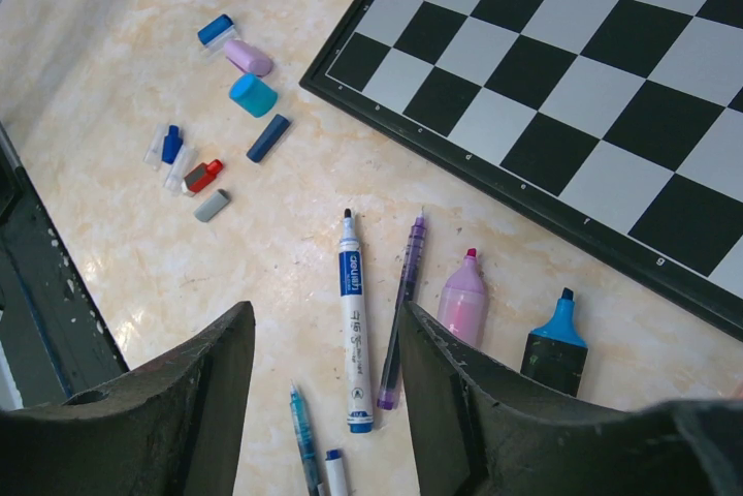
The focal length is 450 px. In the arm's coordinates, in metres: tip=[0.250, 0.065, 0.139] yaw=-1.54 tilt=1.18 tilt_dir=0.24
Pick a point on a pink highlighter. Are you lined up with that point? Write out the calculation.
Pink highlighter: pixel (464, 293)
Where the gripper would land if lowered vertically: (428, 338)
Offset right in the picture ≈ 0.026 m
Offset up in the picture ≈ 0.022 m
Picture right, in the arm's axes = (cos(yaw), sin(yaw)) = (cos(-1.54), sin(-1.54)) = (0.031, -1.000)
Picture up, in the arm's axes = (-sin(yaw), cos(yaw)) = (1.000, 0.031)
Move = offset right × picture right + offset up × picture up = 0.026 × (0.031, -1.000) + 0.022 × (1.000, 0.031) = (0.023, -0.025) m
New position = tip + move = (0.250, 0.065) + (0.023, -0.025) = (0.273, 0.040) m
Length of the move = √(0.023² + (-0.025)²) = 0.034 m
Lined up (within 0.02 m)? 0.034 ≥ 0.02, so no
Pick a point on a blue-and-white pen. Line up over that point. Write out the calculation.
Blue-and-white pen: pixel (349, 245)
Where the gripper would land if lowered vertically: (428, 338)
Offset right in the picture ≈ -0.045 m
Offset up in the picture ≈ 0.058 m
Picture right, in the arm's axes = (cos(yaw), sin(yaw)) = (cos(-1.54), sin(-1.54)) = (0.031, -1.000)
Picture up, in the arm's axes = (-sin(yaw), cos(yaw)) = (1.000, 0.031)
Move = offset right × picture right + offset up × picture up = -0.045 × (0.031, -1.000) + 0.058 × (1.000, 0.031) = (0.057, 0.047) m
New position = tip + move = (0.250, 0.065) + (0.057, 0.047) = (0.307, 0.112) m
Length of the move = √(0.057² + 0.047²) = 0.074 m
Already lined up (within 0.02 m)? 0.074 ≥ 0.02, so no
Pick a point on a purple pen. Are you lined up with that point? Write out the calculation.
Purple pen: pixel (388, 395)
Where the gripper would land if lowered vertically: (428, 338)
Offset right in the picture ≈ -0.023 m
Offset up in the picture ≈ -0.032 m
Picture right, in the arm's axes = (cos(yaw), sin(yaw)) = (cos(-1.54), sin(-1.54)) = (0.031, -1.000)
Picture up, in the arm's axes = (-sin(yaw), cos(yaw)) = (1.000, 0.031)
Move = offset right × picture right + offset up × picture up = -0.023 × (0.031, -1.000) + (-0.032) × (1.000, 0.031) = (-0.033, 0.022) m
New position = tip + move = (0.250, 0.065) + (-0.033, 0.022) = (0.217, 0.087) m
Length of the move = √((-0.033)² + 0.022²) = 0.040 m
Lined up (within 0.02 m)? 0.040 ≥ 0.02, so no
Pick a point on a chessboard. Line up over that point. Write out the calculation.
Chessboard: pixel (588, 103)
Where the gripper would land if lowered vertically: (428, 338)
Offset right in the picture ≈ 0.097 m
Offset up in the picture ≈ 0.114 m
Picture right, in the arm's axes = (cos(yaw), sin(yaw)) = (cos(-1.54), sin(-1.54)) = (0.031, -1.000)
Picture up, in the arm's axes = (-sin(yaw), cos(yaw)) = (1.000, 0.031)
Move = offset right × picture right + offset up × picture up = 0.097 × (0.031, -1.000) + 0.114 × (1.000, 0.031) = (0.117, -0.093) m
New position = tip + move = (0.250, 0.065) + (0.117, -0.093) = (0.367, -0.028) m
Length of the move = √(0.117² + (-0.093)²) = 0.149 m
Already lined up (within 0.02 m)? 0.149 ≥ 0.02, so no
